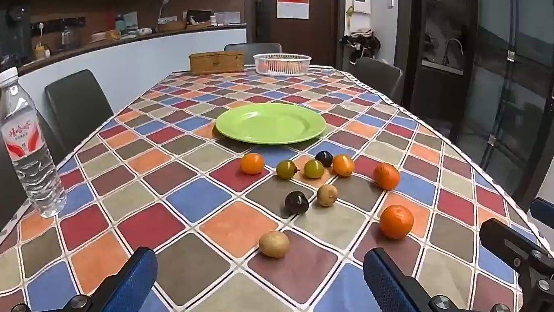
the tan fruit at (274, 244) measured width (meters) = 0.03
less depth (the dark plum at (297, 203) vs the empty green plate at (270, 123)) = dark plum
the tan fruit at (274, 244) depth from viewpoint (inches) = 9
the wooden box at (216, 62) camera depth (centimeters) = 104
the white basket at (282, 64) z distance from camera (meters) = 0.98
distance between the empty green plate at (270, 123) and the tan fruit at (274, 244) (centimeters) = 34
